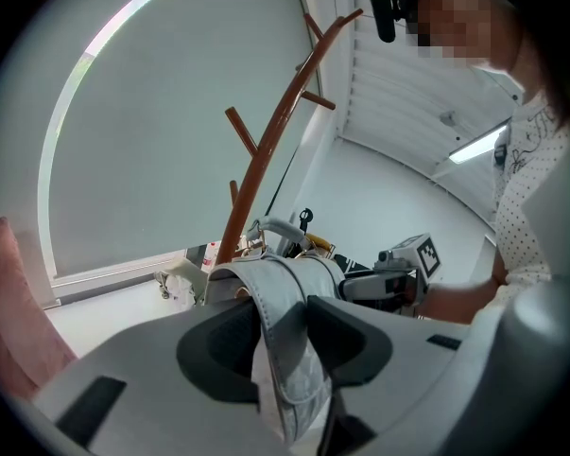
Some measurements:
1. Give the 3D distance separating the spot at (355, 231) and the spot at (165, 279). A rough figure will do.
About 2599 millimeters, straight-line.
2. Can you tell how far the spot at (355, 231) is from the camera? A rough figure will do.
The depth is 2377 millimeters.
3. How far back from the lens is the spot at (189, 304)? A rough figure will do.
The spot at (189, 304) sits about 591 millimeters away.
4. I want the depth gap: how far behind the spot at (176, 288) is the spot at (323, 141)? A rough figure will do.
Estimated 1111 millimeters.
5. For my depth test, please say which of the spot at (255, 178) and the spot at (270, 333) is the farther object.
The spot at (255, 178) is further away.
6. Tell me the distance between the camera and the spot at (165, 279). A rough figure will do.
It's roughly 601 millimeters from the lens.
